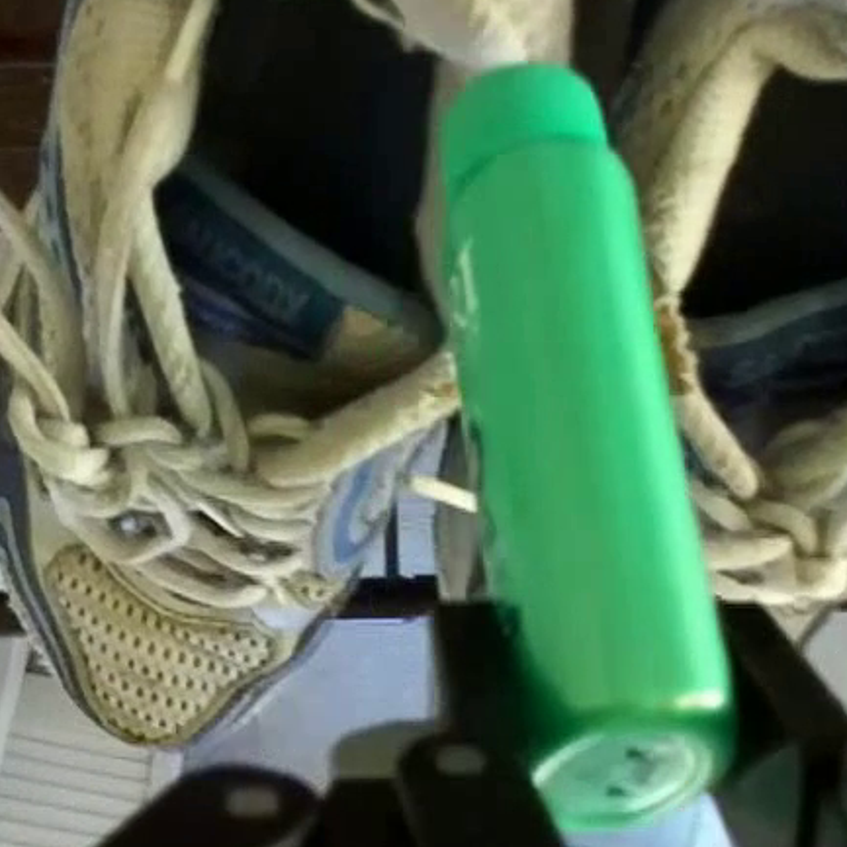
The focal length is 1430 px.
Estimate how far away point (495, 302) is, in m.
0.170
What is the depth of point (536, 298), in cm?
16.7
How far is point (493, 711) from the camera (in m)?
0.141
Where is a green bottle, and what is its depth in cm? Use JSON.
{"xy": [593, 437], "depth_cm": 15.7}
